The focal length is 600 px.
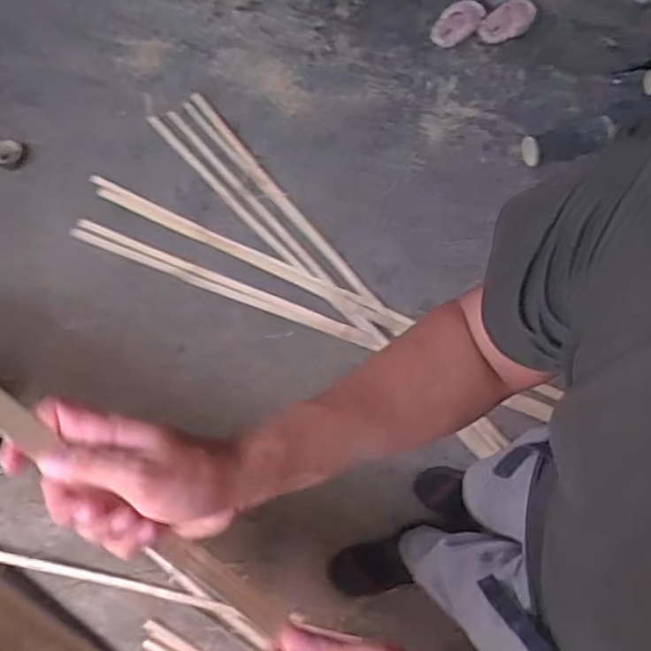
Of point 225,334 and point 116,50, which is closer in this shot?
point 225,334

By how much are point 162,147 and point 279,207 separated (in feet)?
1.298

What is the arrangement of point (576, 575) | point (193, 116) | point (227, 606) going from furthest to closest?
1. point (193, 116)
2. point (227, 606)
3. point (576, 575)

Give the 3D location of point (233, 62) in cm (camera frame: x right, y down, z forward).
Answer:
(-26.9, -77.4, 177.8)

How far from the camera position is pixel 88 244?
1604mm

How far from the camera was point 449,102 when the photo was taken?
175.8cm

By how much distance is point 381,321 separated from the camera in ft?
5.180

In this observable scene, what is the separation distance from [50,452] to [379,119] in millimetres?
1556

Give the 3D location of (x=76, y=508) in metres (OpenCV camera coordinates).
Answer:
(-0.144, 0.105, 0.348)

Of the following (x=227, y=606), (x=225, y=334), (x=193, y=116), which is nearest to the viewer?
(x=227, y=606)

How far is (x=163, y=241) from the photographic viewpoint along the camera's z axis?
1639 mm

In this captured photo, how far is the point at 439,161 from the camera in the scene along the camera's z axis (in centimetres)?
169.0

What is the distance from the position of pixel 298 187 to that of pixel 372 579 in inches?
40.62

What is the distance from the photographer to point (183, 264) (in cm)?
161.9

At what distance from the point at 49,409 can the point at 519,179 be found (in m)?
1.521

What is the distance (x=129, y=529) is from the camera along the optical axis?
0.359m

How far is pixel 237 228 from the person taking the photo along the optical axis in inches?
65.21

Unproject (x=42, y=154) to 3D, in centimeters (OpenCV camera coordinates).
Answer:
(-79.7, -48.1, 169.8)

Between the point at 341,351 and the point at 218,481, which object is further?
the point at 341,351

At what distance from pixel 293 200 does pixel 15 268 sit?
793 mm

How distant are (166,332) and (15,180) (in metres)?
0.629

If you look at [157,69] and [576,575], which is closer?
[576,575]

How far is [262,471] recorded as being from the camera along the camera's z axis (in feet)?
1.243
